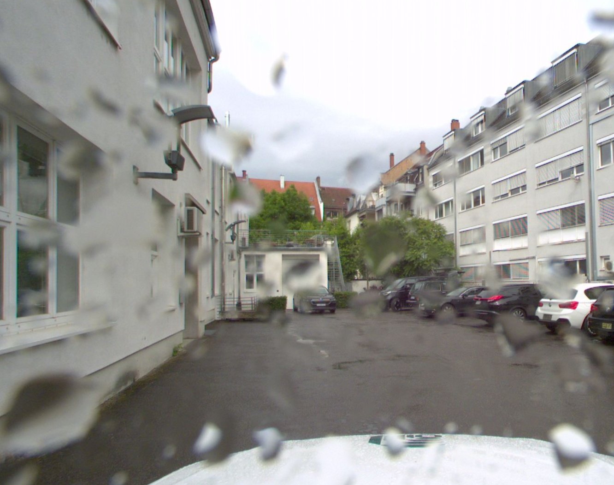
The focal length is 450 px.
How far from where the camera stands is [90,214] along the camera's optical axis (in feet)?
21.5

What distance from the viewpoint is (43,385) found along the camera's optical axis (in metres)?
4.66

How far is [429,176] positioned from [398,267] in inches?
451

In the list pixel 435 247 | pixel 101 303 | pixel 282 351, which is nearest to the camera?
pixel 101 303

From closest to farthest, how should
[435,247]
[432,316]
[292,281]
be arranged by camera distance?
1. [432,316]
2. [292,281]
3. [435,247]

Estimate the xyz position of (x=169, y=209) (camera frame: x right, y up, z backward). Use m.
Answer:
(-2.70, 0.66, -10.11)

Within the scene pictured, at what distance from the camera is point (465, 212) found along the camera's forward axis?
36.1m

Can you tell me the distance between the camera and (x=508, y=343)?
10.2 meters

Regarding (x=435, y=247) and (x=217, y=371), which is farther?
(x=435, y=247)

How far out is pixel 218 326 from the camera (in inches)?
660

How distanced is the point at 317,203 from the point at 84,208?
2783 inches

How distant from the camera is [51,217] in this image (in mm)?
5651

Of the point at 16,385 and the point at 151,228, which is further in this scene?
the point at 151,228

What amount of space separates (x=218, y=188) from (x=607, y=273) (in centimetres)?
2002

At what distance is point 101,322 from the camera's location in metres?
6.38

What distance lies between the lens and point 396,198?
48339mm

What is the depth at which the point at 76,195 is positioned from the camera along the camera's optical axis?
661 centimetres

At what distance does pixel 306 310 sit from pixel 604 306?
15.9 metres

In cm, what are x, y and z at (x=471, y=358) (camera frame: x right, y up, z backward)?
(334, -233, -849)

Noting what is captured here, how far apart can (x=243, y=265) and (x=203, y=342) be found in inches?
711

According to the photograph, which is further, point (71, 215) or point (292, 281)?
point (292, 281)

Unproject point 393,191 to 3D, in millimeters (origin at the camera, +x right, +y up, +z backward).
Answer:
(9484, 5385, -47334)

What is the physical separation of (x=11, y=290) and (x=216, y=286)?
53.9ft
